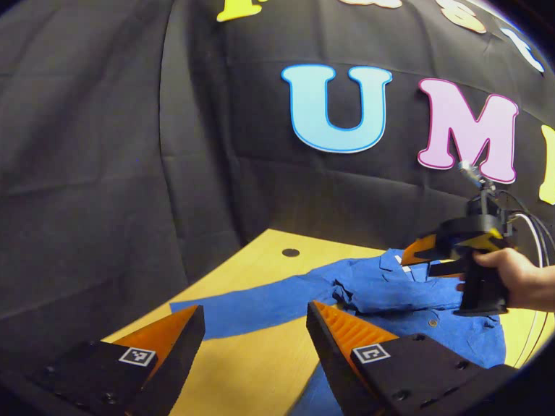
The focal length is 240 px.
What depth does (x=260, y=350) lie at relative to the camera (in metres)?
0.31

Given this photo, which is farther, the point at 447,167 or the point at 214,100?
the point at 214,100

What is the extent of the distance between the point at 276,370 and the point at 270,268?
352 mm

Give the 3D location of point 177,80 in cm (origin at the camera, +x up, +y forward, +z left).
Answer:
(55.4, 69.3, 36.3)

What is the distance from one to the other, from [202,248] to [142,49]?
0.97m

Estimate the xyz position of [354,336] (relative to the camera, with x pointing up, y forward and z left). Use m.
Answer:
(-0.073, 0.097, -0.042)

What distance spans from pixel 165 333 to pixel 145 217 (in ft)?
2.47

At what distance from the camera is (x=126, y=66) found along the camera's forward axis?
1.739 ft

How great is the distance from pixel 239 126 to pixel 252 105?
0.11m

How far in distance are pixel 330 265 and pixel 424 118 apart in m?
0.55

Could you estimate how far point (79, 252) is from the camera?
0.52m

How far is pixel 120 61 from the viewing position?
503 mm

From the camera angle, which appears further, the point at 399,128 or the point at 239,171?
the point at 239,171

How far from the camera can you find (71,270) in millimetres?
487

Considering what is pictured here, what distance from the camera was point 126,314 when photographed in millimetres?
656

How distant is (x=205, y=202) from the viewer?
888mm

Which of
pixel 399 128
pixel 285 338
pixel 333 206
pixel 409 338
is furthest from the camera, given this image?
pixel 333 206

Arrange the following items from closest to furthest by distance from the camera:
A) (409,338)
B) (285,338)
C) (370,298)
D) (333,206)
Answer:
(409,338) < (285,338) < (370,298) < (333,206)

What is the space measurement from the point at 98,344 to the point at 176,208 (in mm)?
831

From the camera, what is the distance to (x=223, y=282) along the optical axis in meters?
0.53

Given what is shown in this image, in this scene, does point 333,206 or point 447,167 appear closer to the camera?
point 447,167

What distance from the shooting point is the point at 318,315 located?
0.417ft

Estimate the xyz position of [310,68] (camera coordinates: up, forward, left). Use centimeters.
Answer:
(46.6, 56.5, -11.0)
